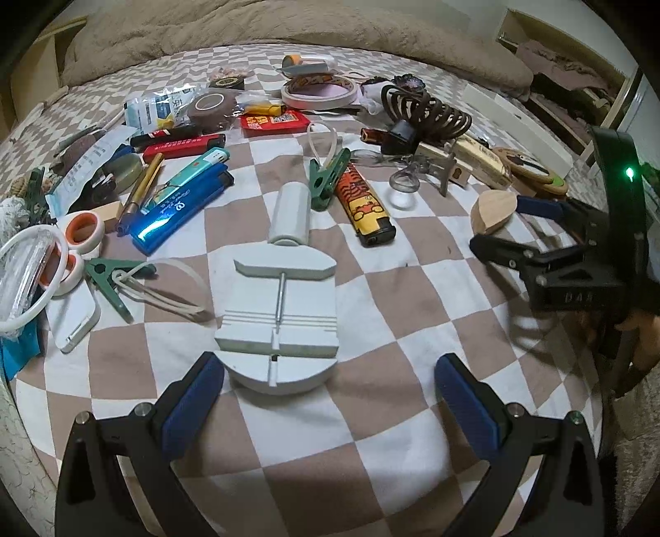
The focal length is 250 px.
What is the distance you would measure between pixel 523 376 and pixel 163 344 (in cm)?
20.0

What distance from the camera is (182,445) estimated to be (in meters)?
0.061

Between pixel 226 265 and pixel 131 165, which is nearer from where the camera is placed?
pixel 226 265

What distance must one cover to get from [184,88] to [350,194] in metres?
0.250

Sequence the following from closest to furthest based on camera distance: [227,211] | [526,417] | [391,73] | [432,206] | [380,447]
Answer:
[526,417] → [380,447] → [227,211] → [432,206] → [391,73]

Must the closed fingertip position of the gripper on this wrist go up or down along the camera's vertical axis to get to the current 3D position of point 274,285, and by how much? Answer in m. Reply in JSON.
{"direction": "up", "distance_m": 0.034}

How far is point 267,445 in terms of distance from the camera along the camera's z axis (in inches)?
3.31

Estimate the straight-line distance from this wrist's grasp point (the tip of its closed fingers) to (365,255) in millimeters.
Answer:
56

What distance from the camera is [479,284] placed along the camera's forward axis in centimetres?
14.4

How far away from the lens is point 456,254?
15.3cm

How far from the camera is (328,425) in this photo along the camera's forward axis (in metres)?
0.092

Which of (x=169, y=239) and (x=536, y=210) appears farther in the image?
(x=536, y=210)

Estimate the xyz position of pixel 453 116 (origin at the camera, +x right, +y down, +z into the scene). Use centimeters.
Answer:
(11.9, -15.8, 18.0)

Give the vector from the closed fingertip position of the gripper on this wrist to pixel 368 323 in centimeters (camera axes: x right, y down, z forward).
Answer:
(2.0, -1.6, -1.2)

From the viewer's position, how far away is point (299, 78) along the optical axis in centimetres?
23.9

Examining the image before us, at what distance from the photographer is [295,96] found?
237mm

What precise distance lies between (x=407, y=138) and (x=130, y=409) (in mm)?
260

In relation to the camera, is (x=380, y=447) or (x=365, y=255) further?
(x=365, y=255)

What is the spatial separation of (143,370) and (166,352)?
0.016 m

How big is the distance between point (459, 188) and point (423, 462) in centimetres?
21.5

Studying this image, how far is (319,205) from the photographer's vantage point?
152mm

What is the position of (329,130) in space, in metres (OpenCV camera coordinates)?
(0.002, -0.144, 0.209)

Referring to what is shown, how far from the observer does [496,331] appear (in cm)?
12.8

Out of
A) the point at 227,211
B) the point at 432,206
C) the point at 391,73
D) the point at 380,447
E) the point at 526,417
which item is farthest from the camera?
the point at 391,73

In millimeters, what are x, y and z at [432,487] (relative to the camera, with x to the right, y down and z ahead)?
(47, 91, 79)

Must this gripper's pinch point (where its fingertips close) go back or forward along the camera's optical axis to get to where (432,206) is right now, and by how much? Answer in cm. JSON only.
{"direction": "forward", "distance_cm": 4.4}

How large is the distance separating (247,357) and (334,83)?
12.89 inches
